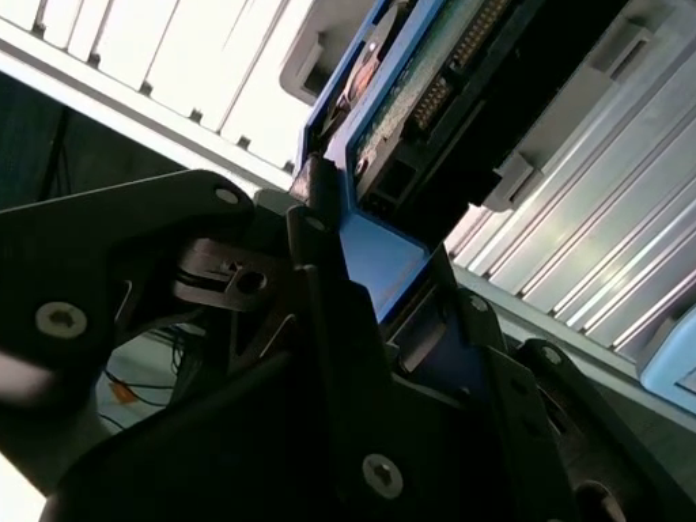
**Question:** Ranking the point at (602, 167) and the point at (254, 231) by distance from the camera, which comes out farther?
**Answer:** the point at (602, 167)

**Question:** Estimate the true distance between the point at (103, 136) and the point at (325, 279).
**Answer:** I get 127.7 cm.

**Question:** Tell me the distance between the point at (124, 113) and the point at (567, 263).
**Answer:** Approximately 38.3 cm.

**Question:** How far off is the point at (254, 231) from the point at (602, 167)?
**Answer:** It comes to 38.7 cm.

**Question:** From this vantage point, how far off is the point at (124, 113)?
**Answer:** 39.3 cm, roughly.

**Question:** From the camera, how far is the point at (567, 263)?
**Answer:** Looks like 47.4 cm.

**Question:** If I'm looking through this camera, how far away is the point at (127, 303)?
**Answer:** Estimated at 9.4 cm.

